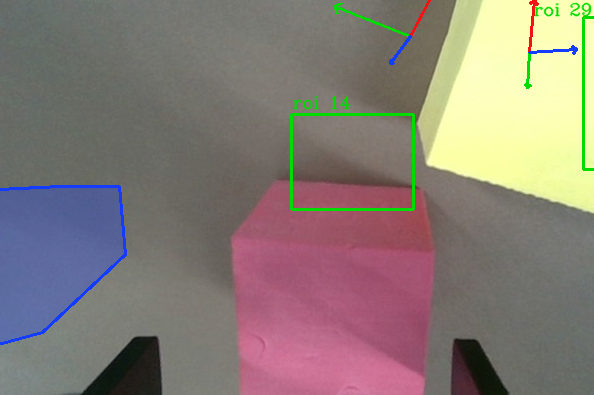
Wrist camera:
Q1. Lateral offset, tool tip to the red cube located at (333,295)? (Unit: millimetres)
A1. 9 millimeters right.

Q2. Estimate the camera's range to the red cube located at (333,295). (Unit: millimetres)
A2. 147 millimeters.

